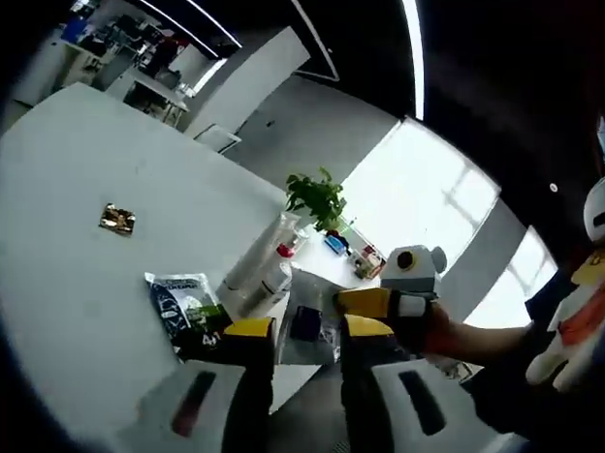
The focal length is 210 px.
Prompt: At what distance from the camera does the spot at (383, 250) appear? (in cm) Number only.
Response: 238.8

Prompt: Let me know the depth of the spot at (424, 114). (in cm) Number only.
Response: 193.8

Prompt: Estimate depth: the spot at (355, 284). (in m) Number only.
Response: 1.014

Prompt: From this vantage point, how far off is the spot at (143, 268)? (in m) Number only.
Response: 0.227

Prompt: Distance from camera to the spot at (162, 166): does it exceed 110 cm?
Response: no

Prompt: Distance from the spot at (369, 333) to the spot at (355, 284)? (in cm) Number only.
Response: 99.6

